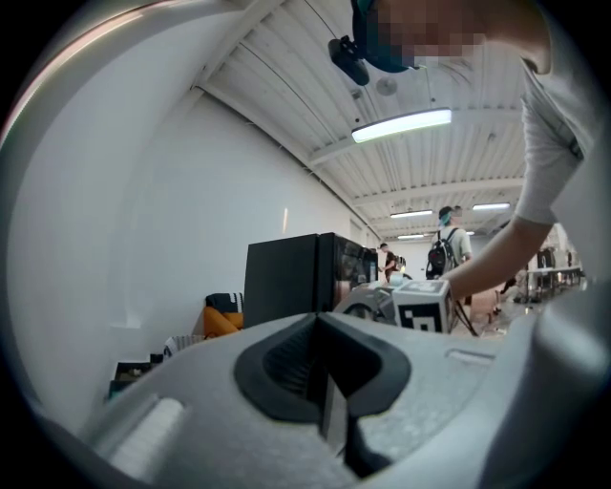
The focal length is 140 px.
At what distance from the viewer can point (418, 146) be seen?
1.799 m

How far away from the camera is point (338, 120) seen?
1.649 metres

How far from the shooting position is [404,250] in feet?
15.499

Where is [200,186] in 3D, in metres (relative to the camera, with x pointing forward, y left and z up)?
(1.161, 1.076, 0.562)

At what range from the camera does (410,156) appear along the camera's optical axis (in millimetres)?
2059

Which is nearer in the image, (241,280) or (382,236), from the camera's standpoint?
(241,280)

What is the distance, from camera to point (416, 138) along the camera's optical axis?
1.673 m

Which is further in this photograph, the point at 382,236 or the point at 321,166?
the point at 382,236

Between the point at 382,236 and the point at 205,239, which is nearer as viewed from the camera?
the point at 205,239

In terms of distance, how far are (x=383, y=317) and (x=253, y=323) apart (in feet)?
1.463

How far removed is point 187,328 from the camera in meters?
0.941

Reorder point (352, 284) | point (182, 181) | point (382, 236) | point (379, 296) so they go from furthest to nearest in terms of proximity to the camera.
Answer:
point (382, 236), point (182, 181), point (352, 284), point (379, 296)

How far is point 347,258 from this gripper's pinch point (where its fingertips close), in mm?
259

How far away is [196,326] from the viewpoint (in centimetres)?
100.7

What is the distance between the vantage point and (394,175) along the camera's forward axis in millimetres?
2646

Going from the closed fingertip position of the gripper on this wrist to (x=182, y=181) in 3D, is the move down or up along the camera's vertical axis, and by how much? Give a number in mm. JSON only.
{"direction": "up", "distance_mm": 628}

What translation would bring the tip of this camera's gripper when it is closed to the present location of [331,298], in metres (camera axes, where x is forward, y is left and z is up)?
(0.181, -0.038, -0.063)

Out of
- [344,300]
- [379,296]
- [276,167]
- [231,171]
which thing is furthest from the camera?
[276,167]

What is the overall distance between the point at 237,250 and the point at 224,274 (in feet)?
0.939

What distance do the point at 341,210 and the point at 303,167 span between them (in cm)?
155.1

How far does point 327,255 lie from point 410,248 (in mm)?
5609

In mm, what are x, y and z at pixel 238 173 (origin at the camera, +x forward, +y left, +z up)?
(1490, 847, 830)

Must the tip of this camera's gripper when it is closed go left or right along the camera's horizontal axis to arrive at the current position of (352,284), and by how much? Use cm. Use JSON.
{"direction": "right", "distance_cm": 10.6}

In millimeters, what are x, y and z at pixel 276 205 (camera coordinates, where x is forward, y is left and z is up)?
(1930, 469, 527)

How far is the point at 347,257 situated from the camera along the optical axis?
1.178 ft

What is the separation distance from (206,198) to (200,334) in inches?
52.13

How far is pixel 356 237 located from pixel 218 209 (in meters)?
3.876
